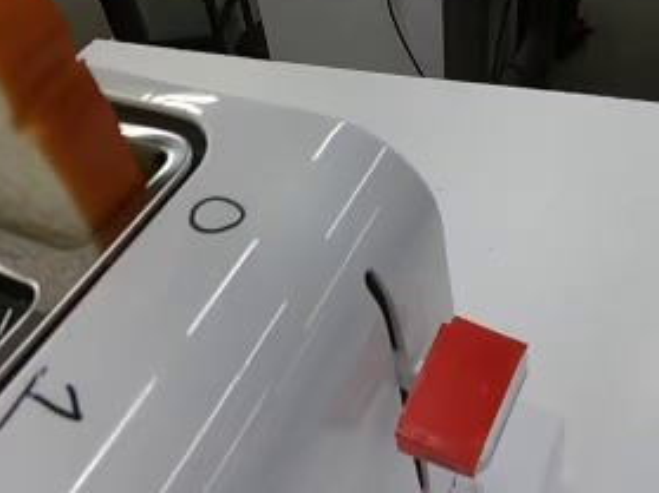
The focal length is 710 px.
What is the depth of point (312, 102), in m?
0.570
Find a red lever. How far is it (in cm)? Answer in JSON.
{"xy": [459, 395], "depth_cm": 16.1}
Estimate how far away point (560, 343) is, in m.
0.379
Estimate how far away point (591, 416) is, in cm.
34.8
